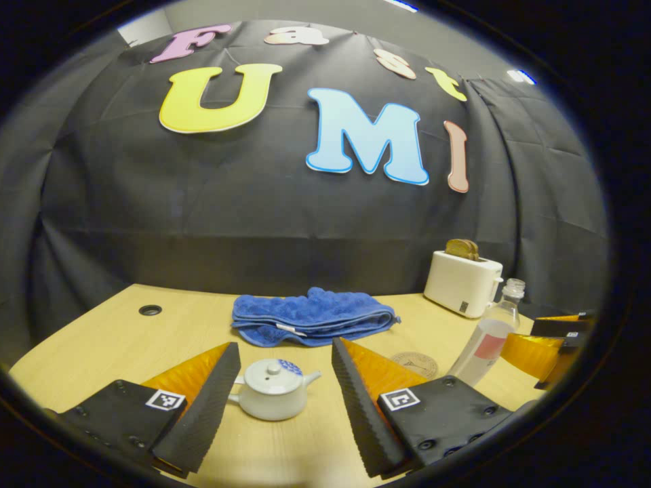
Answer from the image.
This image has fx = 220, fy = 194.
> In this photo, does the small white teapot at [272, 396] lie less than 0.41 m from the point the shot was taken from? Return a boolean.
True
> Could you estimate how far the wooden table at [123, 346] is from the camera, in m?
Roughly 0.204 m
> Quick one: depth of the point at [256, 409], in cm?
Roughly 16.4 cm
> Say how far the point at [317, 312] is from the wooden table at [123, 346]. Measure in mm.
Roughly 394 mm
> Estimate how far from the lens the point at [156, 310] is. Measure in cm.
Roughly 36.8 cm
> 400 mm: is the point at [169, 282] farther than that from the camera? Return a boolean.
True
